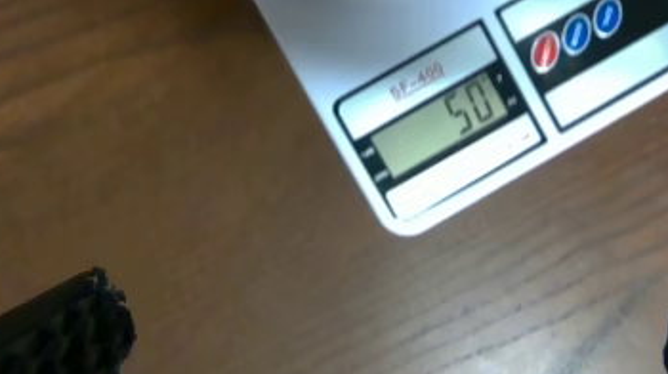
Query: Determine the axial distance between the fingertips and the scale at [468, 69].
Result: Approx. 0.15 m.
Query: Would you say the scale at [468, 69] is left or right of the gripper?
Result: Easy: right.
